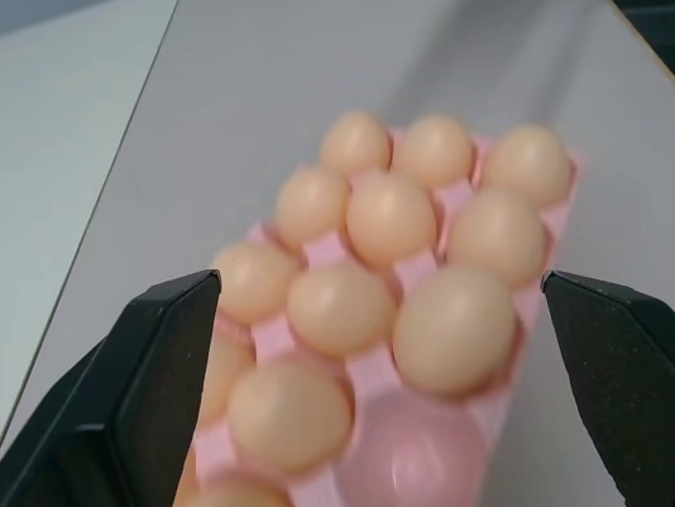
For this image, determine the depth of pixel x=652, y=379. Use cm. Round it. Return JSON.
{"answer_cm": 7}

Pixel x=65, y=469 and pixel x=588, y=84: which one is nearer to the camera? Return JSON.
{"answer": "pixel x=65, y=469"}

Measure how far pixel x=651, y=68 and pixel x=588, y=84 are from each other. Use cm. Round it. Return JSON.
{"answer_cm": 4}

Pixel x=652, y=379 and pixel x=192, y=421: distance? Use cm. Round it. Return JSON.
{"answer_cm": 7}

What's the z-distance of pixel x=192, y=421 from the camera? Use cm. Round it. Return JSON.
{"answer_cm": 9}

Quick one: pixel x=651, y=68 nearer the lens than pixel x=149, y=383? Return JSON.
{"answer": false}

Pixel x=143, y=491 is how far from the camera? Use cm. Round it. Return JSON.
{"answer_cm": 7}

